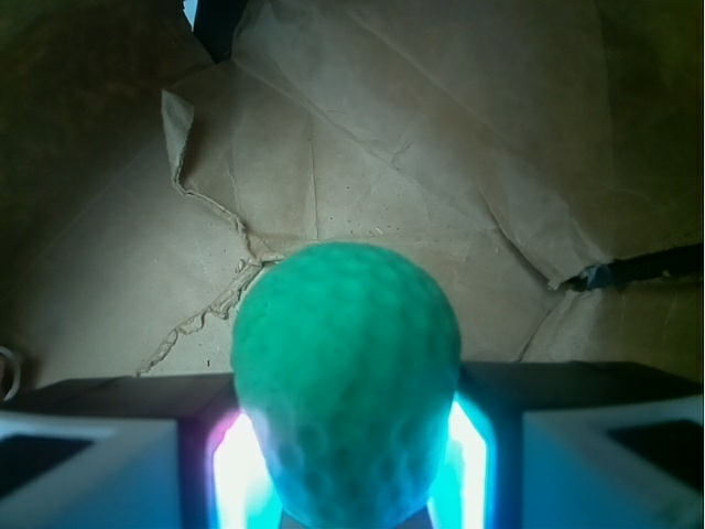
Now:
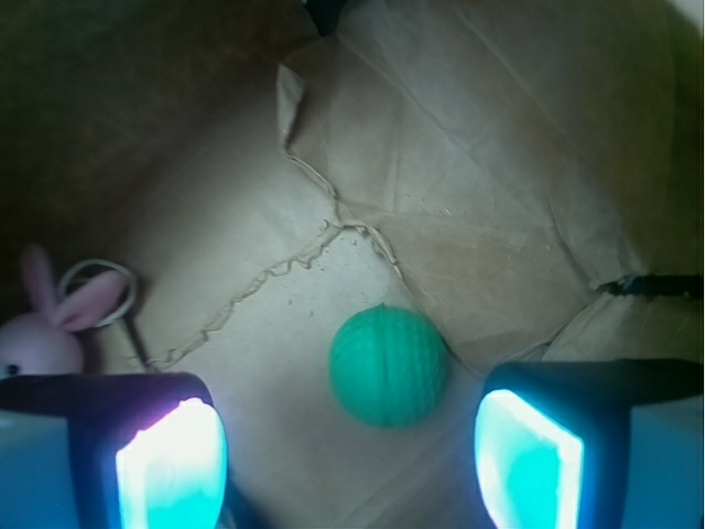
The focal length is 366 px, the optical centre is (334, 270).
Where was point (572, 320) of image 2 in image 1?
[538, 330]
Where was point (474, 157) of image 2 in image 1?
[397, 168]
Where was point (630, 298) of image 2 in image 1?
[598, 292]
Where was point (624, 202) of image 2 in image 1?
[567, 184]
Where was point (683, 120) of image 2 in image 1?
[618, 66]
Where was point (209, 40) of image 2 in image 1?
[87, 77]
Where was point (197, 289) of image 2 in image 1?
[96, 363]
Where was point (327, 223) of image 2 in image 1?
[243, 262]
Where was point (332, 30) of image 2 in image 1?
[227, 56]
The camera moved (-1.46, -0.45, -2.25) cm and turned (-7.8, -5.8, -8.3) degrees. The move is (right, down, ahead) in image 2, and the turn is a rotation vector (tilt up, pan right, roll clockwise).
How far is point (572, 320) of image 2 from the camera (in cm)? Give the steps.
Same point in image 1: (538, 330)
Lens distortion: too large to triangulate
Estimated depth ≈ 13.1 cm
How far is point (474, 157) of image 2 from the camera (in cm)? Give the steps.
Same point in image 1: (397, 168)
Lens distortion: small
Without the rotation = (397, 168) rotated by (7.8, 5.8, 8.3) degrees = (459, 122)
Shift in y = 122 − 157 = -35 px
Pixels from centre = 122 − 270 = -148 px
Depth = (focal length × move down − pixels from centre × move ahead) / shift = (366 × (-0.45) − (-148) × (-2.25)) / (-35) = (-164.7 − 333) / (-35) = -497.7 / (-35) = 14.2 cm
